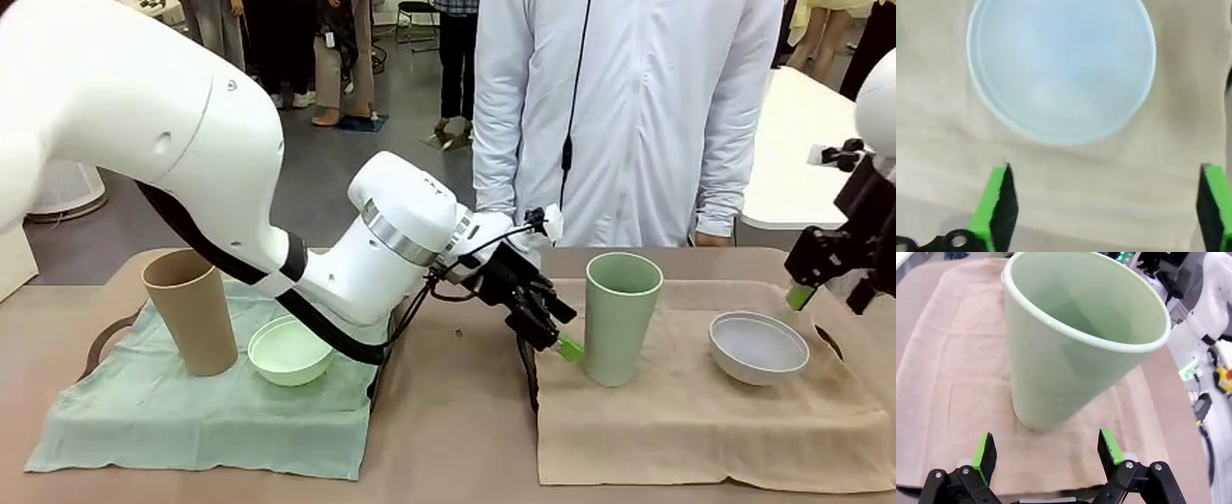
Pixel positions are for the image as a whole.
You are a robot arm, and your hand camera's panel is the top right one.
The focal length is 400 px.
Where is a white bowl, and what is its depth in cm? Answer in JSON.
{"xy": [1062, 47], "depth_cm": 26.1}
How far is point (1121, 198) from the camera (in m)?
0.29
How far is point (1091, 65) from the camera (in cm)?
26.1
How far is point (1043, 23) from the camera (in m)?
0.26
